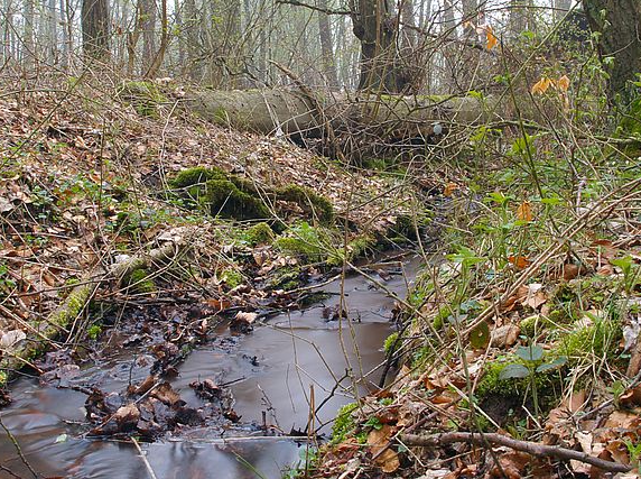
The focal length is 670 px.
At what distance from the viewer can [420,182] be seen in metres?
9.42

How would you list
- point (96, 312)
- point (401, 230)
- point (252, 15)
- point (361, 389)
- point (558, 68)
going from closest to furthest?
point (361, 389) → point (96, 312) → point (558, 68) → point (401, 230) → point (252, 15)

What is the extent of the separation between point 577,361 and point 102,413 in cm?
268

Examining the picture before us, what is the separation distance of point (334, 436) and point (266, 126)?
7.52 m

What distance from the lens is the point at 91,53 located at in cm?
962

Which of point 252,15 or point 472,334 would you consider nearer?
point 472,334

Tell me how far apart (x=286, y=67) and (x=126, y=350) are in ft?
24.5

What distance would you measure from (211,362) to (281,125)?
5.99 m

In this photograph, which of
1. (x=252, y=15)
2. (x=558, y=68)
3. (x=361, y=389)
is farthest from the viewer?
(x=252, y=15)

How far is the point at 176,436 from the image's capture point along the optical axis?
12.3ft

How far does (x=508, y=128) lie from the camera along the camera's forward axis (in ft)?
25.4

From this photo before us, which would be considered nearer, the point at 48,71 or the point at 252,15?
the point at 48,71

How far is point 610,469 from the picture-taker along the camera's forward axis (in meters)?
2.32

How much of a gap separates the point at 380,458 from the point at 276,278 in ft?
12.1

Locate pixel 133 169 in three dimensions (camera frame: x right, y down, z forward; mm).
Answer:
(-2116, -788, 7523)

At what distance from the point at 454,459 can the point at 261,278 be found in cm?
402

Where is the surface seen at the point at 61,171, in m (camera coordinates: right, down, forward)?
(-2.68, -0.71, 6.83)

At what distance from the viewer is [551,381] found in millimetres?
3027

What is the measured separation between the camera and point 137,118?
879 centimetres

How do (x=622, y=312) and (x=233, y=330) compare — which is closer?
(x=622, y=312)

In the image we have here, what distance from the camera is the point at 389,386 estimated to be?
3.85 meters

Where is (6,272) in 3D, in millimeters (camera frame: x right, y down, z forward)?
(-2423, 250, 5086)

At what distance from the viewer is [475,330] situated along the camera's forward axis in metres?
3.37
